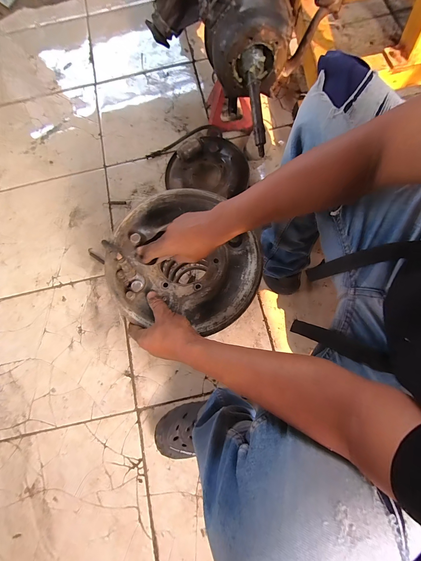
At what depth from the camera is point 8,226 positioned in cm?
80.2

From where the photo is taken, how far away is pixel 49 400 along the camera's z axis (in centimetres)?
67.0

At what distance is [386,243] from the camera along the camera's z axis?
351 mm

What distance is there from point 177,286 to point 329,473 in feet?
1.01

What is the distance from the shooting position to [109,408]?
65.8cm

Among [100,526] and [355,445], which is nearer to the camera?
[355,445]

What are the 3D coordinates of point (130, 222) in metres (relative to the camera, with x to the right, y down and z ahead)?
(-0.146, -0.106, 0.435)

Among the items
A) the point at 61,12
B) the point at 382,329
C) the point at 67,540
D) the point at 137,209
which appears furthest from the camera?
the point at 61,12

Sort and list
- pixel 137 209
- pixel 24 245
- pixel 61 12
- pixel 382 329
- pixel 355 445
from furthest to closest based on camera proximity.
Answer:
pixel 61 12 → pixel 24 245 → pixel 137 209 → pixel 382 329 → pixel 355 445

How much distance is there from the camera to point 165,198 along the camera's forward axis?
0.44 meters

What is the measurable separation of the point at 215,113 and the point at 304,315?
729 mm

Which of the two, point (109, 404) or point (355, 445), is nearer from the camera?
point (355, 445)

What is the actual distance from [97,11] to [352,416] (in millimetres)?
1630

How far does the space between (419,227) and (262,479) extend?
0.39m

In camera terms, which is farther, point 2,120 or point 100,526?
point 2,120

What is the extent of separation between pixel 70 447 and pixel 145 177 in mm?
846

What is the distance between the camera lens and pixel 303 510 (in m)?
0.20

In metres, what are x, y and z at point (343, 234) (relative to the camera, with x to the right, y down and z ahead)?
(0.213, -0.073, 0.380)

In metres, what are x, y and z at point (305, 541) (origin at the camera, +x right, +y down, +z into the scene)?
(0.073, 0.203, 0.185)

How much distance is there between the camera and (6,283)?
750 mm

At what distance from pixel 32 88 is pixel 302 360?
1339 millimetres

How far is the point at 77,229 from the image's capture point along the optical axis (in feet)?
2.58

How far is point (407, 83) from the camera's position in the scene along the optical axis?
2.397 ft
